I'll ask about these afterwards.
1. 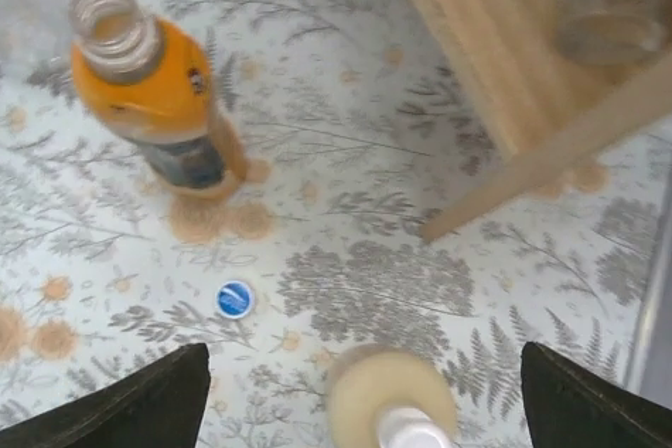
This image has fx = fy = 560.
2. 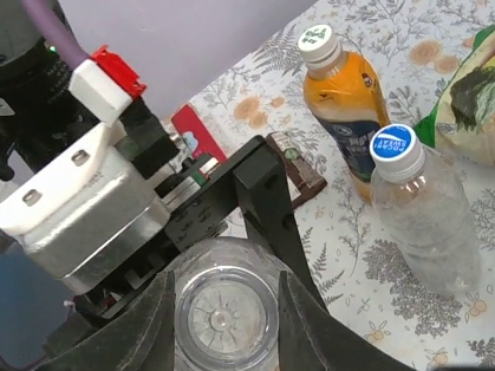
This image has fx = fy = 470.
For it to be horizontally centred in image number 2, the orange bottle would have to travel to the left.
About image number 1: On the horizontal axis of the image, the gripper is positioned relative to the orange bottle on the right.
